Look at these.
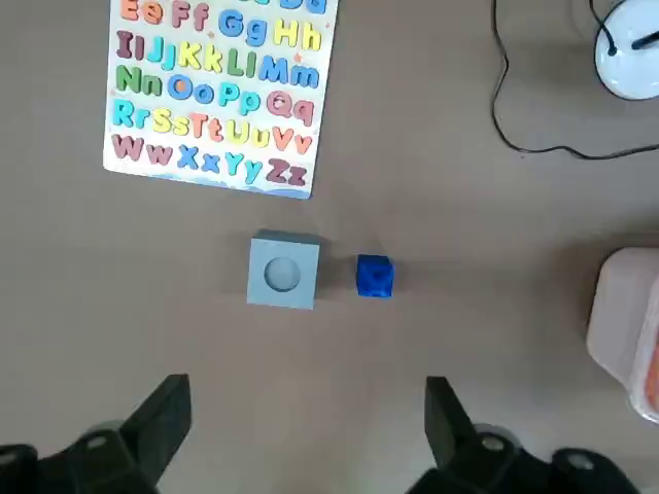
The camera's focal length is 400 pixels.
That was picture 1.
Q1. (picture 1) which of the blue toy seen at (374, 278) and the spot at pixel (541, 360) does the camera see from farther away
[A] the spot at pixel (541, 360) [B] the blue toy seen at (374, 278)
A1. A

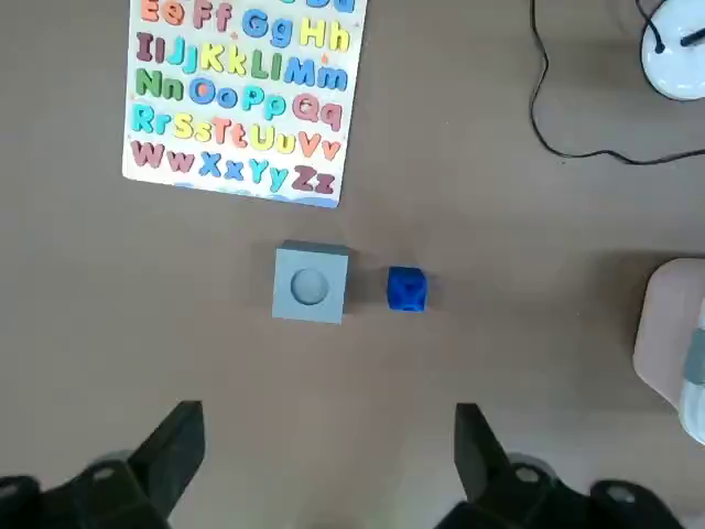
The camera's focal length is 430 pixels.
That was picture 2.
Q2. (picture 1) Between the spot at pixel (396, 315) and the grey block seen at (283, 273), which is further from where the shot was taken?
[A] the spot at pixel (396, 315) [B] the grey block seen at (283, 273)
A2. A

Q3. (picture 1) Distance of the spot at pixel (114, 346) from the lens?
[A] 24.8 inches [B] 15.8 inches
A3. A

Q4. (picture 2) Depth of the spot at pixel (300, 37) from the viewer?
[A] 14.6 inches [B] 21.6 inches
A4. B

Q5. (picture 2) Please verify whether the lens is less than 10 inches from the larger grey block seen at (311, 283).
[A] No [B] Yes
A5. A

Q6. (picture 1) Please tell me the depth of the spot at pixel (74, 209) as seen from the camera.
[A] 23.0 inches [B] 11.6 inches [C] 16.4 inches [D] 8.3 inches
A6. A

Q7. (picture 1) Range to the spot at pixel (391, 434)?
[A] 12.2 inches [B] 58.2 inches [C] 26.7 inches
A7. C

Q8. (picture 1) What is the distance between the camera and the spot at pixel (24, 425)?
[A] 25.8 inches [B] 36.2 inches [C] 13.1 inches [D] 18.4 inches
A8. A

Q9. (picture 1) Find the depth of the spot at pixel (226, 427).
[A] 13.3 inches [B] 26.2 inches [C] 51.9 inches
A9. B

